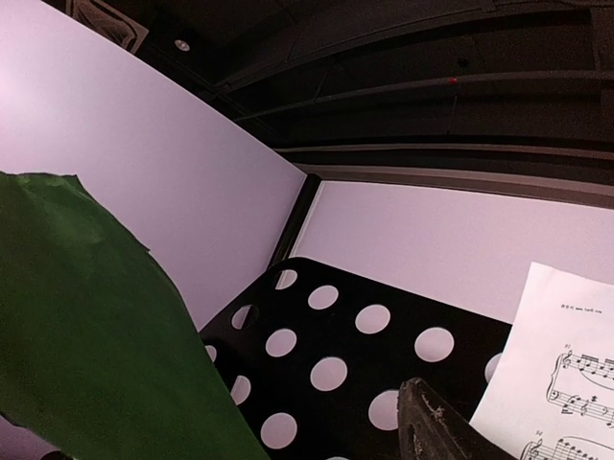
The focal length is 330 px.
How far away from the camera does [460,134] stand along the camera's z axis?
2.271m

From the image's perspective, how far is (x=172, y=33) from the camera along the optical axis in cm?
275.3

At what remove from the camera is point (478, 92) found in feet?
7.378

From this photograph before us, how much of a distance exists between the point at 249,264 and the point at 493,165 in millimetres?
2121

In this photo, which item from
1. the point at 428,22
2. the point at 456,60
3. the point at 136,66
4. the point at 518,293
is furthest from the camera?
the point at 456,60

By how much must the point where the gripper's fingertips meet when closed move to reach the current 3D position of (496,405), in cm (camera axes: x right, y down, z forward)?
(9.9, 3.5, 3.4)

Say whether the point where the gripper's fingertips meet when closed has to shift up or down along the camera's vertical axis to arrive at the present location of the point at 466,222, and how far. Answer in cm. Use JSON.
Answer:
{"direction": "up", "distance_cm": 6.6}

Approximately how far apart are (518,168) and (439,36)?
46.56 inches

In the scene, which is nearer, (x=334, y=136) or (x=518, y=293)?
(x=518, y=293)

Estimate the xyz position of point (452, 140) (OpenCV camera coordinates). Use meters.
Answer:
(1.186, -0.697, 2.275)

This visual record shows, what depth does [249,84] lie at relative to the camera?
11.220ft

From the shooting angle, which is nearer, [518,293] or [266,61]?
[518,293]

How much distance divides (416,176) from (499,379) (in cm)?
269.5

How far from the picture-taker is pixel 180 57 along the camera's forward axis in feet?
9.763

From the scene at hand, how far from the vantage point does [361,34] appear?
81.08 inches

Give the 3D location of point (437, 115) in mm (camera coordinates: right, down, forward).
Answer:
(1201, -992, 2532)

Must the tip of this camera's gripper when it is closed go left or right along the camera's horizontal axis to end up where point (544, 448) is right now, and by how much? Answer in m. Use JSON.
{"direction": "right", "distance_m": 0.110}

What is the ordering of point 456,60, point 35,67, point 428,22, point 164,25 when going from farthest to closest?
point 164,25, point 456,60, point 428,22, point 35,67

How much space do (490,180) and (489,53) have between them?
1030 mm

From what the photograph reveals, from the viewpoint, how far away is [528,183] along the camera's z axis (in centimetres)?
188.2

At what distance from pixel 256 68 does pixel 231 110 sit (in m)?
0.861

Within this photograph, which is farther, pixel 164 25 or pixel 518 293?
pixel 164 25

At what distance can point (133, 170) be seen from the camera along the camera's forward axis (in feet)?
1.945

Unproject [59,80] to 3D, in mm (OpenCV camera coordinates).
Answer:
(-450, -283, 461)

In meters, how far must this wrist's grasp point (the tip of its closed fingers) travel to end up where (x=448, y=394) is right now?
0.110

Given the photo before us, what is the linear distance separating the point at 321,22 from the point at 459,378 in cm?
295.8

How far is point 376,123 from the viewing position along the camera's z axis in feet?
9.928
